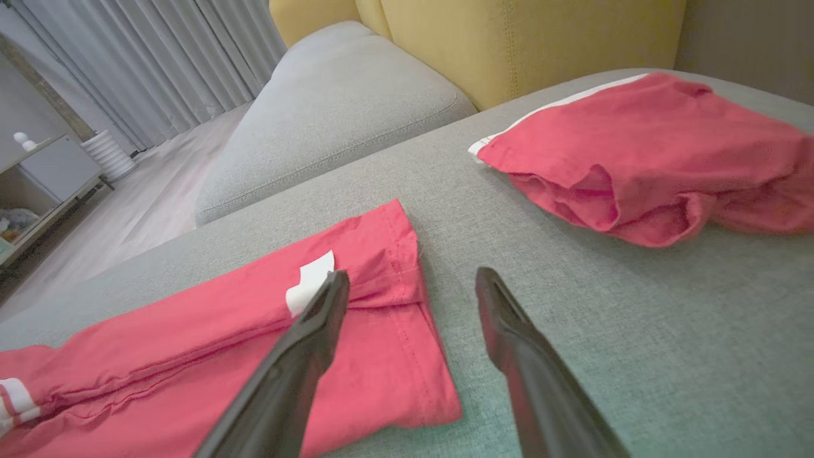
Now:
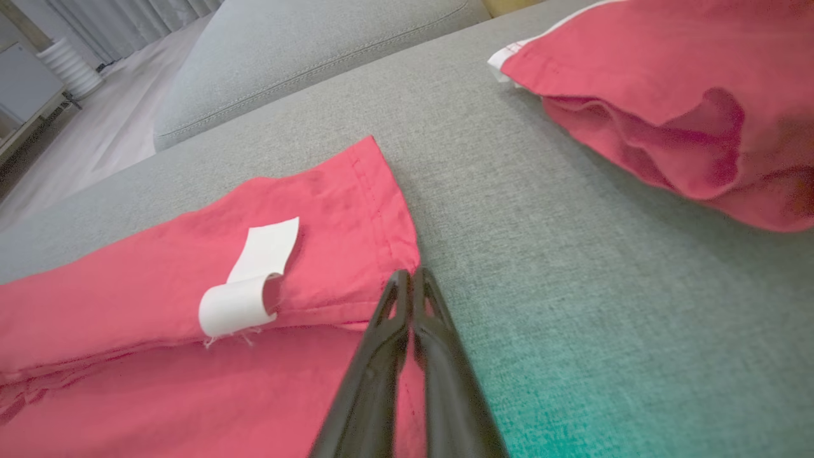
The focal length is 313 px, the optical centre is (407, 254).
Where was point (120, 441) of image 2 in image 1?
[201, 429]
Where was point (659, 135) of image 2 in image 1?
[573, 193]
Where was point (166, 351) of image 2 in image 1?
[236, 362]
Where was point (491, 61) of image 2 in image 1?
[470, 150]
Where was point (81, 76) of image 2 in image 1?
[117, 162]
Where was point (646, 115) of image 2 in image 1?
[562, 182]
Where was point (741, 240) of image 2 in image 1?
[649, 259]
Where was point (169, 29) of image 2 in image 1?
[198, 121]
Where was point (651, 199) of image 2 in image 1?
[586, 237]
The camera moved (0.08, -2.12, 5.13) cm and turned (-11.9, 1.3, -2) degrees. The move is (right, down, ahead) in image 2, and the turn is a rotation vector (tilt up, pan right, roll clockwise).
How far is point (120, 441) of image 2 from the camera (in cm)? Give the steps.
In image 1: (201, 429)
Lens distortion: too large to triangulate
Estimated depth ≈ 11.5 cm
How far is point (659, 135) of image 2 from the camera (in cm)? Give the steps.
In image 1: (573, 193)
Lens distortion: small
With the camera's turn undone = (573, 193) rotated by (11.9, -1.3, 2) degrees = (577, 129)
Parallax in x = 577 − 659 = -82 px
Pixels from centre = 577 − 407 = 170 px
Depth = (focal length × move right − pixels from centre × move ahead) ÷ parallax = (313 × 0.08 − 170 × 5.13) ÷ (-82) = (25.04 − 872.1) ÷ (-82) = -847.06 ÷ (-82) = 10.3 cm
